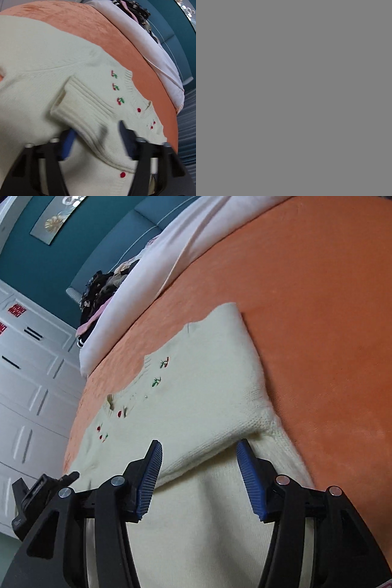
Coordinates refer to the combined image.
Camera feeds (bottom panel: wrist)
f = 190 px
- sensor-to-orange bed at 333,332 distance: 125 mm
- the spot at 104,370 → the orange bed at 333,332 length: 730 mm
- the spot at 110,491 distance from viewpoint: 65 mm
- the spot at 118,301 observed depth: 681 mm
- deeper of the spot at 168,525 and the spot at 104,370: The spot at 104,370
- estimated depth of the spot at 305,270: 185 mm
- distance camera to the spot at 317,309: 147 mm
